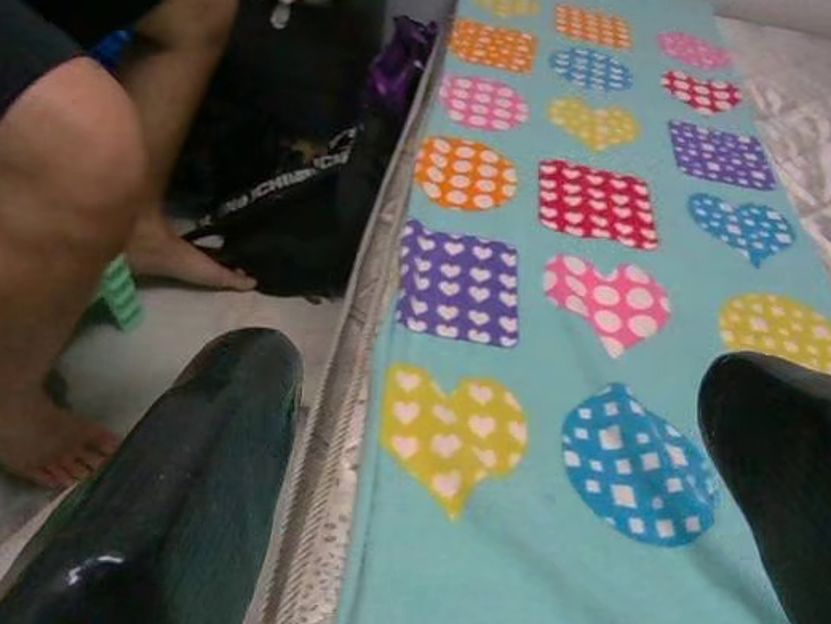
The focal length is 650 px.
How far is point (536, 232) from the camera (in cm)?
69.0
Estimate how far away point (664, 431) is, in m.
0.529
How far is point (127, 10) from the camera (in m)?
0.792
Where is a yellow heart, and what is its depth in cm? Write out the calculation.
Location: (456, 440)
Opposite edges: (395, 365), (501, 476)
Size in pixels = √((501 - 395)² + (476 - 365)²) = 153 px
Real size ≈ 12.5 cm
Distance from the camera = focal length × real size / size in pixels = 650 × 12.5 / 153 = 53.1 cm
